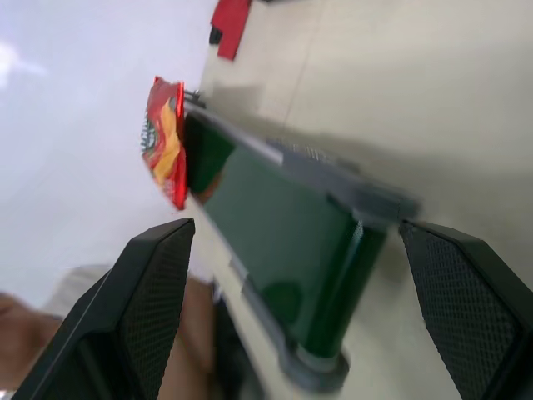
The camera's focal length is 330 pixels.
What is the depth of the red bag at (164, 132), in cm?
43.4
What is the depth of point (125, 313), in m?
0.058
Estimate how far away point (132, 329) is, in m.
0.060
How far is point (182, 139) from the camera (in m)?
0.386
